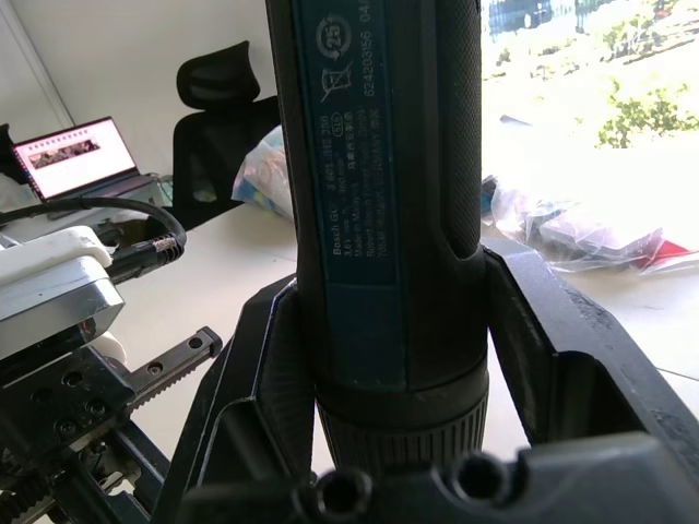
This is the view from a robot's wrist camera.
> Range to the spot at (237, 393)? A rough figure will do. Write numbers in words.
six centimetres
> Report the depth difference of the spot at (451, 408) with respect to the spot at (319, 50). A rough figure will do. Write numbers in words.
two centimetres
> How far from the camera would you say the spot at (356, 276) is? A rough figure will do. Write numbers in words.
seven centimetres
> In this photo, does the spot at (400, 241) lie less than 10 centimetres from the point the shot was taken from? True or false?
true
> Now find how far the spot at (356, 276) is from the spot at (237, 393). A rough figure will do. Write numbers in words.
three centimetres
> Give me the range from the camera to the spot at (52, 313). A rough figure will do. Write numbers in words.
eleven centimetres
